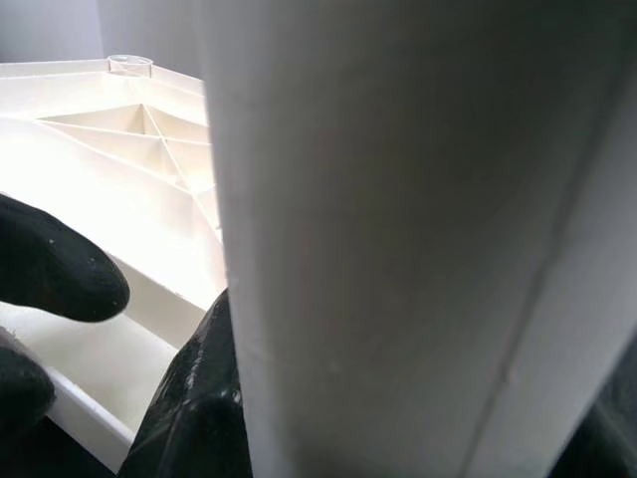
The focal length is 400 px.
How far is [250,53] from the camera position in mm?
50

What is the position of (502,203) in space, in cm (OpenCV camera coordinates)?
(2.2, -0.4, 4.8)

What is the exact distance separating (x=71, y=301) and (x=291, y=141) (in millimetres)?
95

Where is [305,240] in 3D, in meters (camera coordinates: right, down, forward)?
(-0.002, 0.001, 0.056)

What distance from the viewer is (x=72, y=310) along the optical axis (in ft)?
0.39

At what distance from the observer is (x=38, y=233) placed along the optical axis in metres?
0.11

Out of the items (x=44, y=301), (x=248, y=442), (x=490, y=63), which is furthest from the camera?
(x=44, y=301)

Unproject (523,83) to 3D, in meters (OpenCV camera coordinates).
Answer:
(0.022, -0.016, 0.044)

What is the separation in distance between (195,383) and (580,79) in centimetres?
6.4

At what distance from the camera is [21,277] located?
11.1 cm

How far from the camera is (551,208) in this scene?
0.05 metres

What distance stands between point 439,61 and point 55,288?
0.11 meters

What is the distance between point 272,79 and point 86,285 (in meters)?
0.09

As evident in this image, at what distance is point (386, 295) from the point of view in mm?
55

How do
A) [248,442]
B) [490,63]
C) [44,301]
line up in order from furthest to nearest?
1. [44,301]
2. [248,442]
3. [490,63]

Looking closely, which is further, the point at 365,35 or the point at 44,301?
the point at 44,301

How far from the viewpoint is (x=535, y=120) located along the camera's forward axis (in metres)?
0.04

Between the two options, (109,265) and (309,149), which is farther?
(109,265)

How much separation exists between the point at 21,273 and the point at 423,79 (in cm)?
11.6

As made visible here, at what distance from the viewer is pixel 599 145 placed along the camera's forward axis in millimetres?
46

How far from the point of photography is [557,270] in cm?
5.2

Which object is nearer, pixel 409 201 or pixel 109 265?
pixel 409 201
